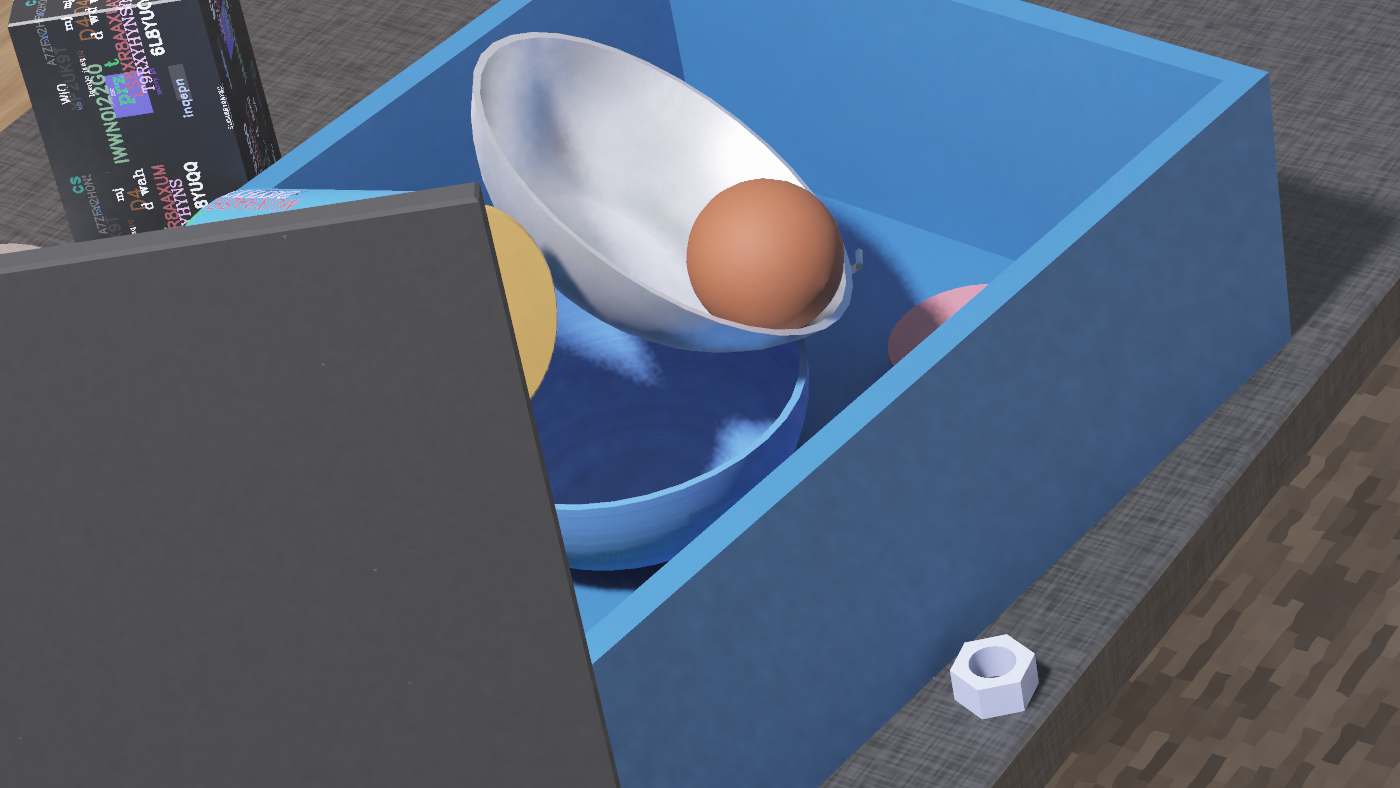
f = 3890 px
1. Along the viewing direction, how far away is the nut at (990,664)?
4.4ft
2. How far apart are the nut at (990,664) and point (1089,187) in real space, point to point?
0.7ft
3. Which one is more in the foreground, point (1089,187) or point (97,613)?
point (97,613)
4. Depth reading at the ball at (765,255)?
4.5ft
5. Please tell me whether the bowl at (619,182) or point (753,622) is farther from the camera.
the bowl at (619,182)
6. Find the depth of point (6,238).
5.5ft
7. How far away from the viewer does point (767,154) sit?
4.8ft
